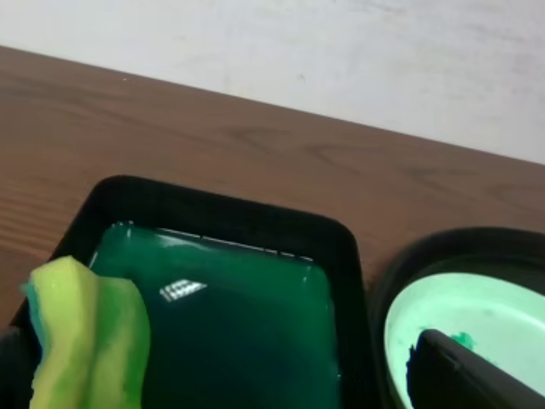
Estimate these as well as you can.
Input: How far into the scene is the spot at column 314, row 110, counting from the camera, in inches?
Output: 24.0 in
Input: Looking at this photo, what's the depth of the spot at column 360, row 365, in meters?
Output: 0.285 m
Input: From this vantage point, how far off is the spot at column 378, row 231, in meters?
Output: 0.435 m
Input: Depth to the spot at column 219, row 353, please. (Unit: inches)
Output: 11.4 in
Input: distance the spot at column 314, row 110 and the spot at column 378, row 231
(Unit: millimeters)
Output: 228 mm
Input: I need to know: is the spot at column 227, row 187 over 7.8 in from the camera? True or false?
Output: True
